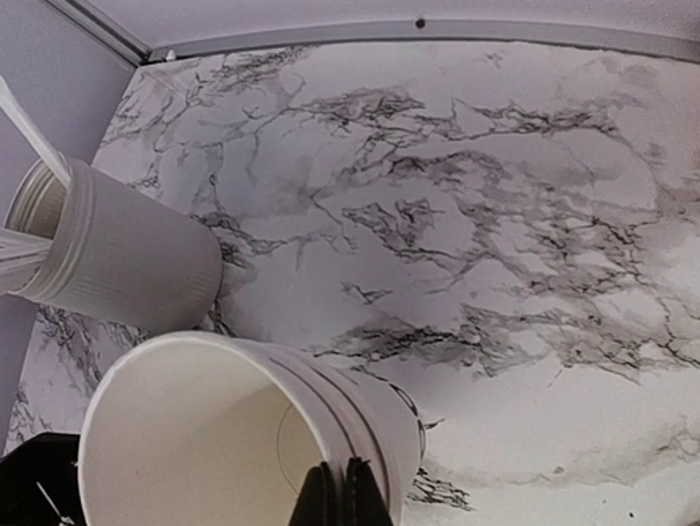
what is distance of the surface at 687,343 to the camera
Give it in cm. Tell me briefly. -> In camera coordinates, the surface at 687,343 has a depth of 21.5 cm.
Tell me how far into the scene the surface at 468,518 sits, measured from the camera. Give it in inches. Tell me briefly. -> The surface at 468,518 appears at a camera distance of 9.5 in.
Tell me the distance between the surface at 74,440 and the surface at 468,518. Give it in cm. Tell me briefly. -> The surface at 74,440 and the surface at 468,518 sit about 22.3 cm from each other.
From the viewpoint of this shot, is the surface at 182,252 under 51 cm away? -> Yes
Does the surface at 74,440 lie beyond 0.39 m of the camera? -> No
